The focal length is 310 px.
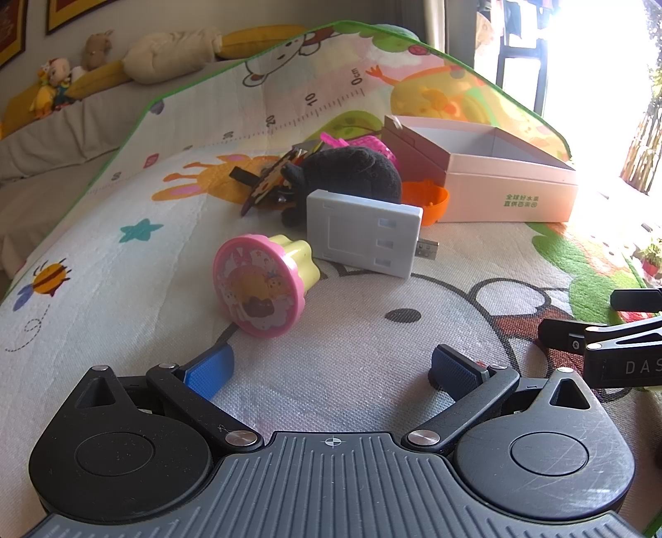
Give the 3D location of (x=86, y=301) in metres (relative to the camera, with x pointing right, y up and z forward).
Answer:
(-0.179, -0.021, 0.174)

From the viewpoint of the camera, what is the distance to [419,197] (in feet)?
0.86

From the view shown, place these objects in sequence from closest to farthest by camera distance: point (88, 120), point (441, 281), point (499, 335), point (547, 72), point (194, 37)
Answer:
point (499, 335), point (441, 281), point (194, 37), point (88, 120), point (547, 72)

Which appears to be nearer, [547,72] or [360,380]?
[360,380]

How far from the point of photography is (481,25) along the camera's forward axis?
1085 millimetres

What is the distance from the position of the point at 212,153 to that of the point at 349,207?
0.38 metres

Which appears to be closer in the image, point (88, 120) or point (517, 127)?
point (517, 127)

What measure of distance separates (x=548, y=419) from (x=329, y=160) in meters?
0.21

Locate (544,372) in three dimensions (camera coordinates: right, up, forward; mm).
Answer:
(126, -59, 143)

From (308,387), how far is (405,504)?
0.11m

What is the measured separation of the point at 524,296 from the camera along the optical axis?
0.20 metres

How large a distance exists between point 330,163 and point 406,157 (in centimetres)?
15.2

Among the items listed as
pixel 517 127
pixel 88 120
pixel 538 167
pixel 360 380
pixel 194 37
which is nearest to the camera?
pixel 360 380

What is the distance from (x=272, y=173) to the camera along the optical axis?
29.0 centimetres

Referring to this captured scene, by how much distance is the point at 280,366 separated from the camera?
0.503 feet

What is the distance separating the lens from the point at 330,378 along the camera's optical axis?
0.15 m

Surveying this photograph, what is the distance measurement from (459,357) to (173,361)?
142 millimetres

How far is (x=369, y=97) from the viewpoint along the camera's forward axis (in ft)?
1.74

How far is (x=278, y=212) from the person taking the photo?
0.29 metres

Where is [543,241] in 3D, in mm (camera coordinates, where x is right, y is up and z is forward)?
(219, 32, 264)

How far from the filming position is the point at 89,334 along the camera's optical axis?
0.496 ft

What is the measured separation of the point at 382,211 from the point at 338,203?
29mm
